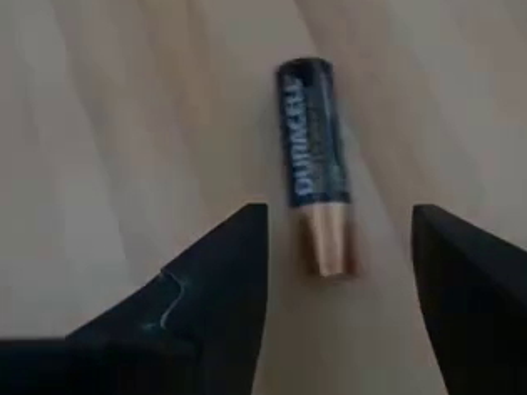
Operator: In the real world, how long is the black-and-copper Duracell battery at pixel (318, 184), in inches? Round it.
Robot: 2 inches
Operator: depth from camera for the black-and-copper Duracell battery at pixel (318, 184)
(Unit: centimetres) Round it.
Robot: 11 centimetres
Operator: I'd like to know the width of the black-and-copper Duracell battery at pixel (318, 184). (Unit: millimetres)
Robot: 12 millimetres
